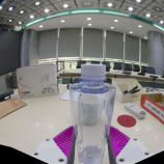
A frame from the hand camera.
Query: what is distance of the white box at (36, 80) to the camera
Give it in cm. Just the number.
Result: 58
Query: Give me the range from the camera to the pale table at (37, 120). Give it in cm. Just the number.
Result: 34
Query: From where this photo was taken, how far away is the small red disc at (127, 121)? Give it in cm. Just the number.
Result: 33
